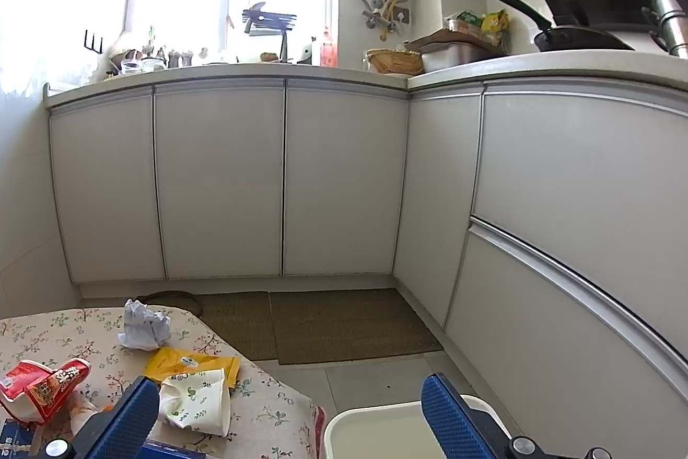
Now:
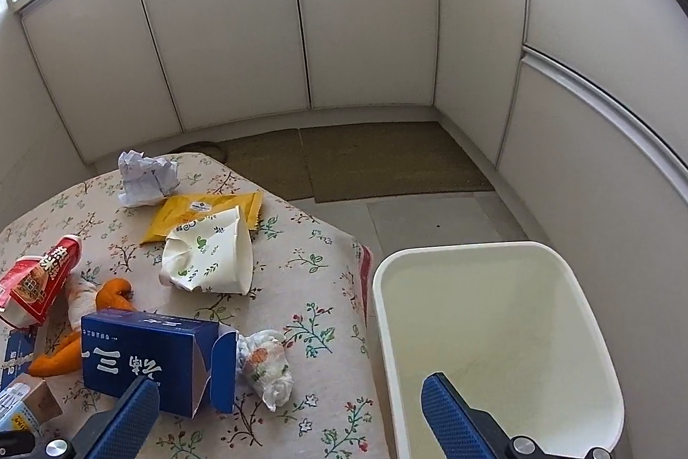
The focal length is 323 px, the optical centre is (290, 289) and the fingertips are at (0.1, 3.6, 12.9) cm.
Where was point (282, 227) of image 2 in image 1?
[254, 388]
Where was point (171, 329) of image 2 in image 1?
[171, 452]
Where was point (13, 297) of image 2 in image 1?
[27, 395]
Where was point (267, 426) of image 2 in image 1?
out of view
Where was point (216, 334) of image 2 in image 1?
out of view
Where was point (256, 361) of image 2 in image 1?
out of view
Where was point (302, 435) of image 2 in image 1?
out of view
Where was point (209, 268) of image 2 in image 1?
[198, 413]
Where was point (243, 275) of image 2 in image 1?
[224, 422]
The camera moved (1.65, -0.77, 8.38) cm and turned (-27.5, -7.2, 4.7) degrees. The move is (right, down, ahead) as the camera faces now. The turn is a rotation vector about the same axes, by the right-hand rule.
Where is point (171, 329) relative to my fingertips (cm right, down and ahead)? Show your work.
In image 1: (171, 452)
Lens distortion: too large to triangulate
Depth by eye ≈ 19.2 cm
Right of the camera ≈ -7.5 cm
Down from the camera ≈ 2.5 cm
Offset = (right, down, depth) − fingertips = (-7.5, 2.5, 19.2) − (0.1, 3.6, 12.9) = (-7.6, -1.1, 6.3) cm
Between the fingers? no
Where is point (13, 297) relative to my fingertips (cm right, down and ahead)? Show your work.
In image 1: (27, 395)
Lens distortion: too large to triangulate
Depth by eye ≈ 20.5 cm
Right of the camera ≈ -24.4 cm
Down from the camera ≈ 0.7 cm
Offset = (right, down, depth) − fingertips = (-24.4, 0.7, 20.5) − (0.1, 3.6, 12.9) = (-24.5, -2.9, 7.6) cm
Between the fingers? no
